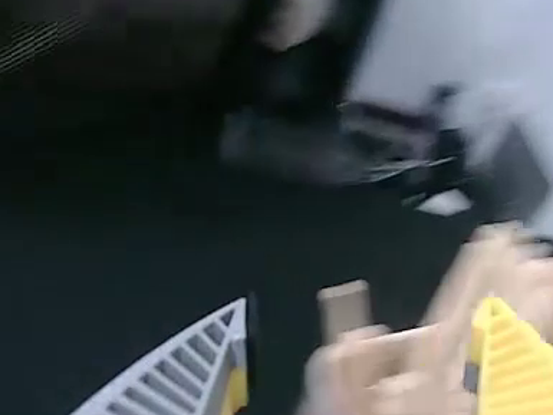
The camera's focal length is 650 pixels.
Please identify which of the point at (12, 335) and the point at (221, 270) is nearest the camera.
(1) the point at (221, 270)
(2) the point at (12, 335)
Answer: 2
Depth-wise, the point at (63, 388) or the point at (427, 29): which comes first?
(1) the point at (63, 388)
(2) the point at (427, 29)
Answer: 1
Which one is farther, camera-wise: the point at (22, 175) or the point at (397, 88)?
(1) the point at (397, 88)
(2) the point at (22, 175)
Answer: 1
